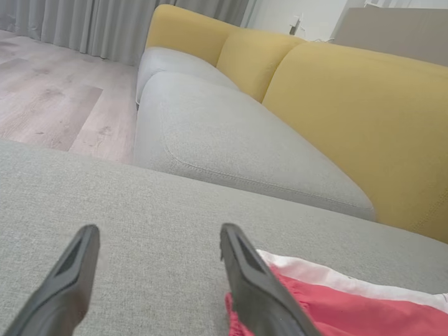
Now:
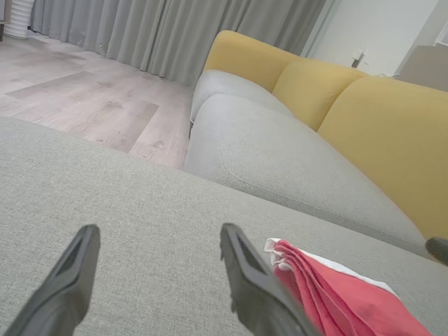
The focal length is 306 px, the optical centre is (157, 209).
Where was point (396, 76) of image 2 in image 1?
[332, 40]
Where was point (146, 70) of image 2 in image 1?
[86, 52]
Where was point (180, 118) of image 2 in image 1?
[126, 100]
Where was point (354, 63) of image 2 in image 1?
[291, 30]
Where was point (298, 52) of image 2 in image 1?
[237, 23]
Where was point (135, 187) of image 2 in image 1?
[55, 192]
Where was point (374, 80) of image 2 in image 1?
[312, 46]
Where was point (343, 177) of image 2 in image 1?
[288, 148]
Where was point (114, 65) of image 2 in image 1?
[50, 49]
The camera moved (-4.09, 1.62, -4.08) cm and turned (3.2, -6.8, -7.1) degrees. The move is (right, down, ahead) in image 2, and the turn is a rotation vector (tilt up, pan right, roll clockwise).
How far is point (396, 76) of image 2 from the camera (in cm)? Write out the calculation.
Same point in image 1: (332, 40)
Lens distortion: too large to triangulate
Depth ≈ 160.8 cm
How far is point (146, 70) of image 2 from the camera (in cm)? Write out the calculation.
Same point in image 1: (86, 52)
Lens distortion: small
Without the rotation = (86, 52) rotated by (-3.2, 6.8, 7.1) degrees = (143, 70)
Shift in x = 143 - 146 = -3 px, too small to triangulate
Depth ≈ 359.6 cm
